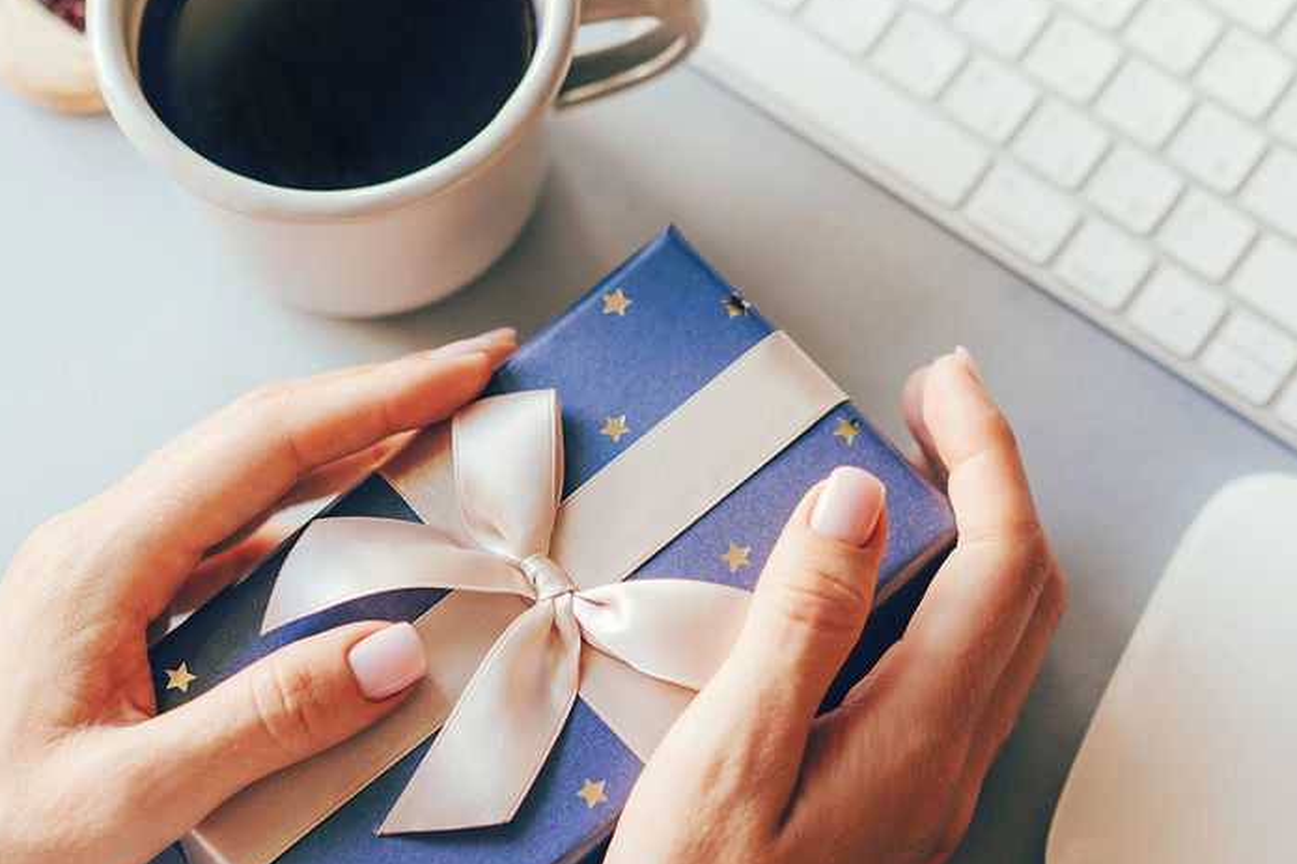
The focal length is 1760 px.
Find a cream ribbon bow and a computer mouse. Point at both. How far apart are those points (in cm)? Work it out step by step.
Cream ribbon bow: at (534, 641), depth ≈ 32.1 cm
Computer mouse: at (1243, 730), depth ≈ 37.8 cm
Offset across the image ≈ 14.8 cm
Depth offset = 37.8 − 32.1 = 5.7 cm
Total distance = √(offset across the image² + depth offset²) = √(14.8² + 5.7²) = 15.9 cm
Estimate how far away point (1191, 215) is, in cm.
40.2
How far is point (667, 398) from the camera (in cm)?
34.4
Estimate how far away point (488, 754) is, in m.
0.316
